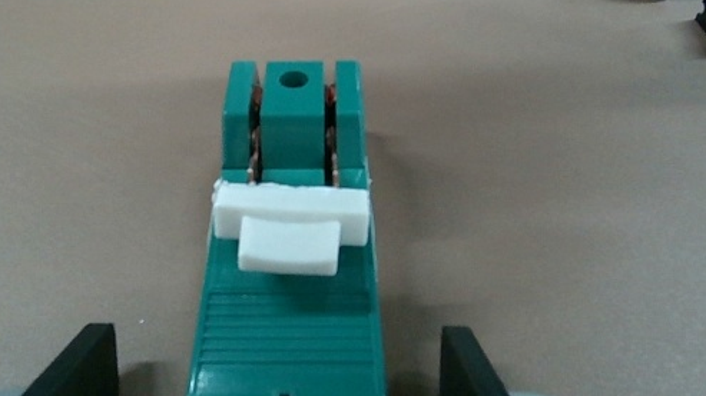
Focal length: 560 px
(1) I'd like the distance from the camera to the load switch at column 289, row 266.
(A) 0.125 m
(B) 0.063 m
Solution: A
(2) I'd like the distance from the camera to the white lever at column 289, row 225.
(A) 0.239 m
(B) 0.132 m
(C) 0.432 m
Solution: B
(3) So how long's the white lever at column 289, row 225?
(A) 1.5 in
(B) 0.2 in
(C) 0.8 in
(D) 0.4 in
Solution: A
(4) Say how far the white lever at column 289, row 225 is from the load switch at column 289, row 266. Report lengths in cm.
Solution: 1.1 cm.
